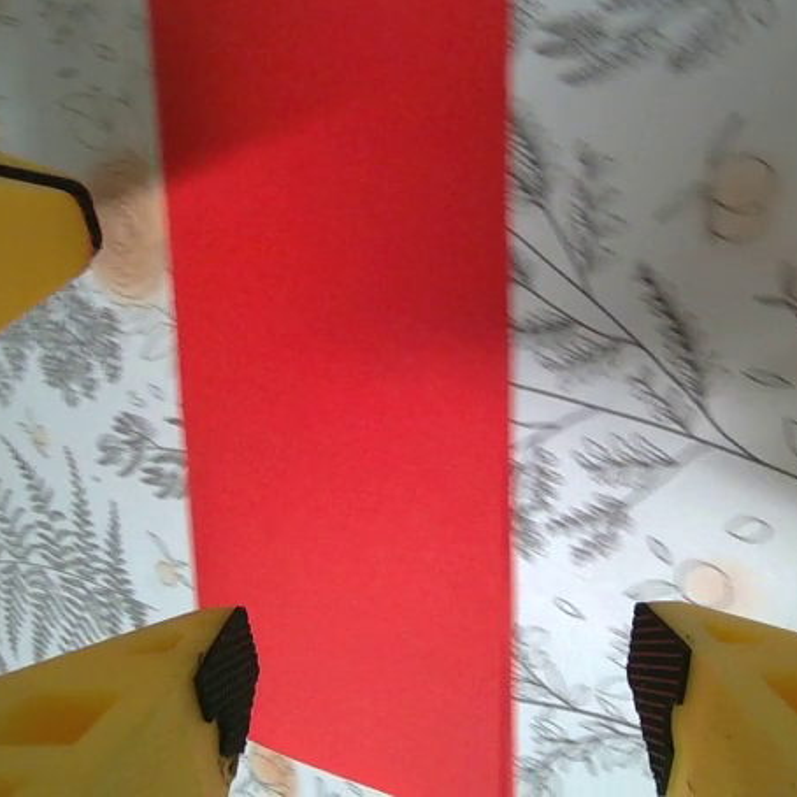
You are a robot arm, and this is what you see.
Distance from the claw tips to the red sheet at pixel 330,85 is estimated at 0.114m.
